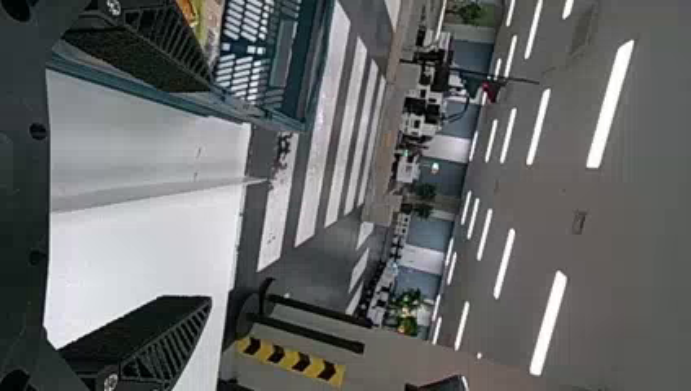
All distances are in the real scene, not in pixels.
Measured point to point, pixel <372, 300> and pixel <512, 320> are 16 feet apart.
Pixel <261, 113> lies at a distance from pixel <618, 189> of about 12 feet.
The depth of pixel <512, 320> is 17 feet.
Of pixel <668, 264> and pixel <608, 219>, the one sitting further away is pixel <608, 219>.
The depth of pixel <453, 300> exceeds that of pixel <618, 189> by 24 feet.
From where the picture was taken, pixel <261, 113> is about 1 foot away.
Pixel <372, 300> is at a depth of 31 feet.
